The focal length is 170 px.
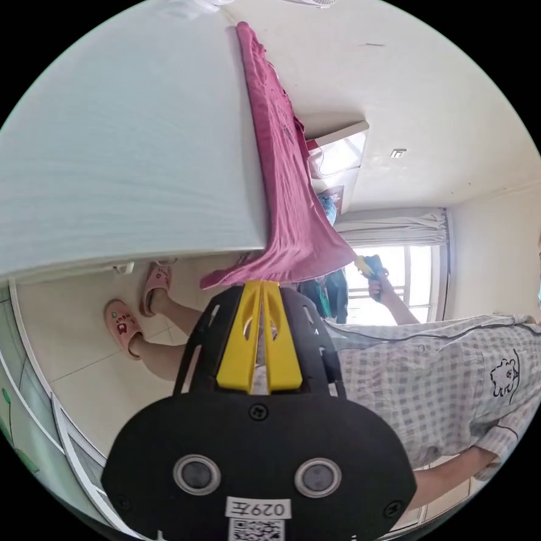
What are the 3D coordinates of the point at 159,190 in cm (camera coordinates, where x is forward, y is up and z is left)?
(7.7, 4.5, 6.1)

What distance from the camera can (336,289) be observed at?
111.1cm

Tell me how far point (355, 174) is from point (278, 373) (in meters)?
1.609

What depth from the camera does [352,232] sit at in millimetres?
2387

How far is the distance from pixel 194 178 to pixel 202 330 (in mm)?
98

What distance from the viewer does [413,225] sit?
1.914 metres

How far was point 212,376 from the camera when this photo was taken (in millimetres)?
58

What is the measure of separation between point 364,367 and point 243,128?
1.359ft

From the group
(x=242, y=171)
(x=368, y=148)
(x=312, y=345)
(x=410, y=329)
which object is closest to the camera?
(x=312, y=345)

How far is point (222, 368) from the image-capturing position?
0.063 meters

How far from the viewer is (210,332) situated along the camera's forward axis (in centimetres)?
7.7

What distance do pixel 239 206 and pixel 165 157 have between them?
8.2cm

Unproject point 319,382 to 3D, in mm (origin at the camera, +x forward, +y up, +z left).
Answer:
(59, -45, -21)

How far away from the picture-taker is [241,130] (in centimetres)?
16.2

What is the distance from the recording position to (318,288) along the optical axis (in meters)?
1.169

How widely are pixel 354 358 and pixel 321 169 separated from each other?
110.0 centimetres

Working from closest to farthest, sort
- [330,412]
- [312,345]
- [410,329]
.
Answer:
[330,412], [312,345], [410,329]

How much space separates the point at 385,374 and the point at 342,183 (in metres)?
1.477

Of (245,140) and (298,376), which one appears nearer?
(298,376)

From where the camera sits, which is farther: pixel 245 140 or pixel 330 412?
pixel 245 140

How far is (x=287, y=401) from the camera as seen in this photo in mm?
47

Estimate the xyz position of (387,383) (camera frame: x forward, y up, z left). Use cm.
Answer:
(20.3, -18.2, -19.7)

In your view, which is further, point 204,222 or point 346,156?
point 346,156
